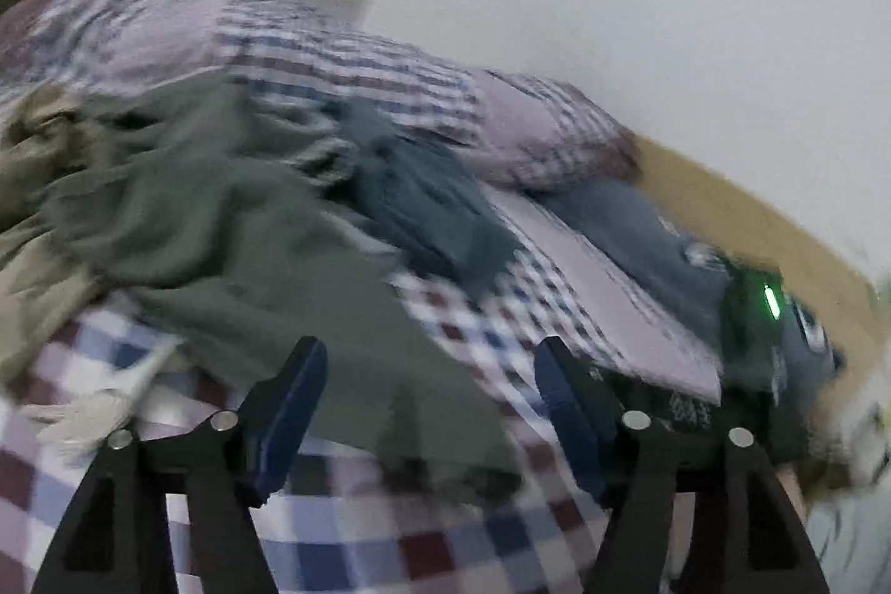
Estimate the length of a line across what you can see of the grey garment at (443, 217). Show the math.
Real size ≈ 26.2 cm
Endpoints: (339, 130), (505, 270)
Size in the image = √((505 − 339)² + (270 − 130)²) = 217 px
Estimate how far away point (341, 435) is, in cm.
19.0
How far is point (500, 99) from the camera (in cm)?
95.2
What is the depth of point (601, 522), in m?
0.197
